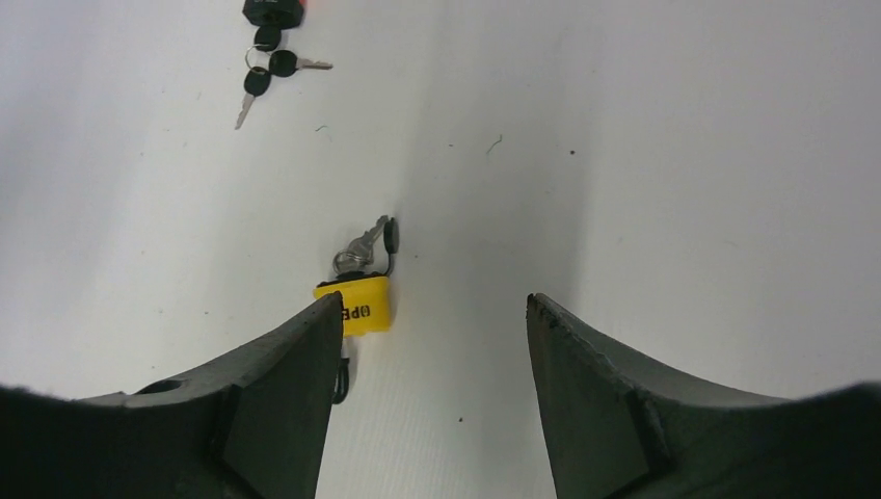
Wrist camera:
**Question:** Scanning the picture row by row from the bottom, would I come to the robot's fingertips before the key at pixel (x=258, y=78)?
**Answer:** Yes.

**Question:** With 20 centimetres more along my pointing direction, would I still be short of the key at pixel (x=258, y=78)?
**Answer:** yes

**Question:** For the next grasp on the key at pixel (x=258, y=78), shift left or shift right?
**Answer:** Left, judging by the image.

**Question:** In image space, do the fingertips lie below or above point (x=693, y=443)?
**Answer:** The fingertips appear above point (x=693, y=443) in the 2D image.

